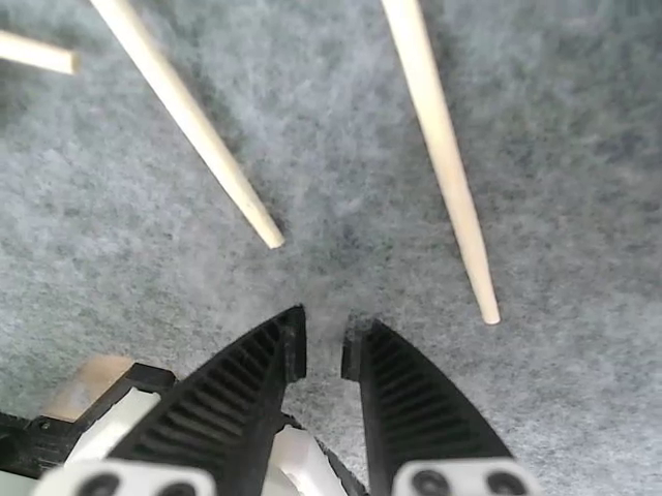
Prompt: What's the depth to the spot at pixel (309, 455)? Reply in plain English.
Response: 15.7 cm.

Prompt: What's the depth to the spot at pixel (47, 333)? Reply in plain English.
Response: 15.2 cm.

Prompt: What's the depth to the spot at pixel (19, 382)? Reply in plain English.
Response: 17.0 cm.

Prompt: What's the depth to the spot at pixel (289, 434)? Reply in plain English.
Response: 15.7 cm.

